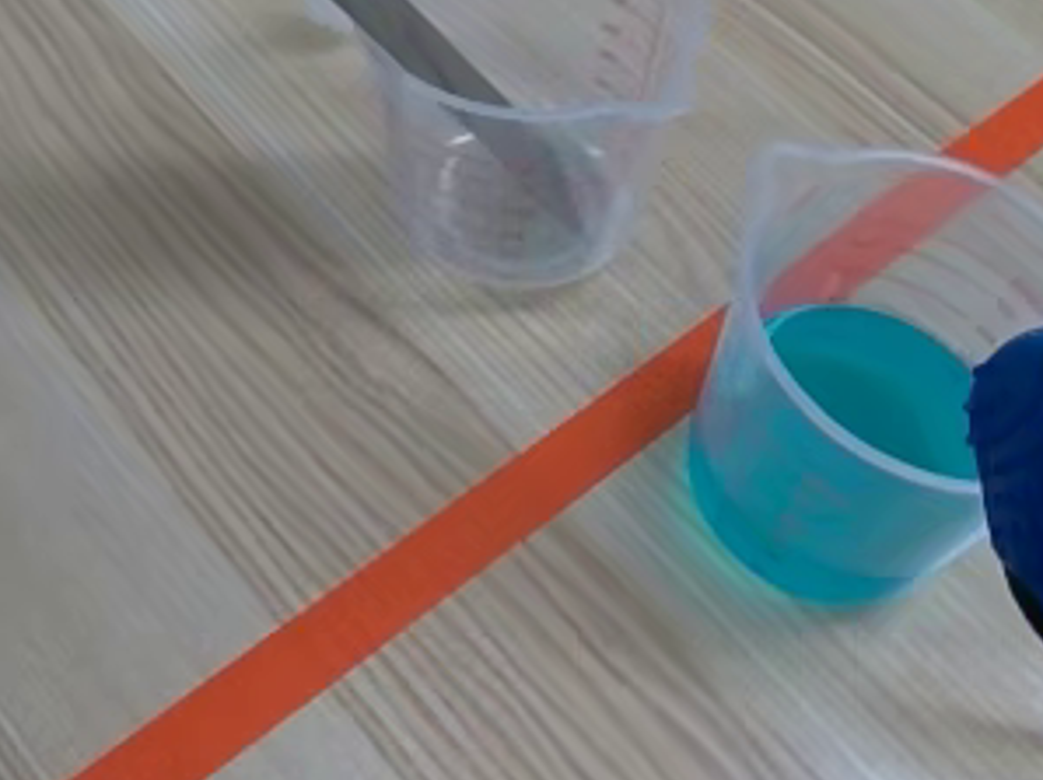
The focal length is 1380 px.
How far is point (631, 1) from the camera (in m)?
0.39
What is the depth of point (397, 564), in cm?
36.0
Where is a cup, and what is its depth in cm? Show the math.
Location: (890, 267)
Edges: (854, 602), (955, 166)
Size in pixels = sqrt((955 - 854)^2 + (602 - 166)^2) = 448 px
Real size: about 11.0 cm
Distance = focal length * real size / size in pixels = 1380 * 11.0 / 448 = 33.9 cm
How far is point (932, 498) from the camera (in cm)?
28.5
